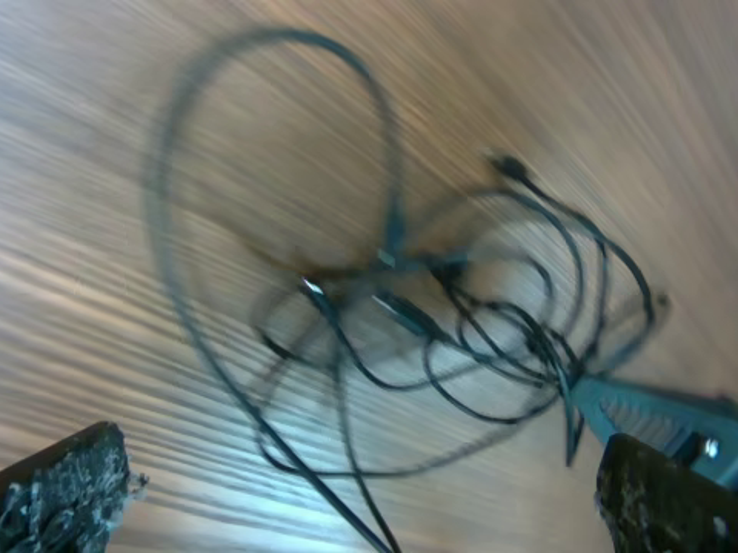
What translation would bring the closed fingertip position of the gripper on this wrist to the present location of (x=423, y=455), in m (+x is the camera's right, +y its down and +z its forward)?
(0.040, 0.094, 0.260)

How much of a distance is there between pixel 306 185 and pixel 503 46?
0.125 metres

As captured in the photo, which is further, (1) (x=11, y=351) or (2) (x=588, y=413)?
(2) (x=588, y=413)

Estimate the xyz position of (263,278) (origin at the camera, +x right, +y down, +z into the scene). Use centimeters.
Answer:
(-5.3, 0.1, 25.0)

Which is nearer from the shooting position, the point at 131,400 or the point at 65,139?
the point at 65,139

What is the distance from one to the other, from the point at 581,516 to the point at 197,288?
0.460 metres

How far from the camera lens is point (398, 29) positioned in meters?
0.230

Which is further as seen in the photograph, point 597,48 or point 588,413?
point 597,48

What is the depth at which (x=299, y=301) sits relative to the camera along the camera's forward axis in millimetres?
263

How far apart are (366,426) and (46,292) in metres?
0.196

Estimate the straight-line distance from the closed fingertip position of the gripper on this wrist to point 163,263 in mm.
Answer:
165

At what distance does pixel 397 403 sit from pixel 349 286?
9.7 cm

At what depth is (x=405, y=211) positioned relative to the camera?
26.9cm

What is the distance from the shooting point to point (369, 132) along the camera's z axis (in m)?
0.243

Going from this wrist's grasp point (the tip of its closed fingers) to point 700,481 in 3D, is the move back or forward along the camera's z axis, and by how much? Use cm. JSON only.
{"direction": "back", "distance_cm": 2.3}

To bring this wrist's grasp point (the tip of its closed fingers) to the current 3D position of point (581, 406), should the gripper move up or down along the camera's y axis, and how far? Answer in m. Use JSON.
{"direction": "down", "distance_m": 0.035}

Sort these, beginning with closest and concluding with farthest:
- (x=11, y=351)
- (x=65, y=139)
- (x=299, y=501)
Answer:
(x=65, y=139)
(x=11, y=351)
(x=299, y=501)

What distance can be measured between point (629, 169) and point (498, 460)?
239 millimetres

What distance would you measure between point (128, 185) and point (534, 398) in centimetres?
31.9

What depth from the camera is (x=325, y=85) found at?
0.740 feet

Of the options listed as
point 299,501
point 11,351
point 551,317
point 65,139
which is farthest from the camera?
point 551,317

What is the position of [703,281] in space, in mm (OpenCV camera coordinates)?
(288, 5, 424)

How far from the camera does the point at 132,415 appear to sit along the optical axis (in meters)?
0.248

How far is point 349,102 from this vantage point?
23.3 cm

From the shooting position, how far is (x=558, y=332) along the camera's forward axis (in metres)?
0.367

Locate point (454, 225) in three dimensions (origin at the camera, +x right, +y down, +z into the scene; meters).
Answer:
(0.049, -0.030, 0.287)

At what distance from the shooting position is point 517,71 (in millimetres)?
266
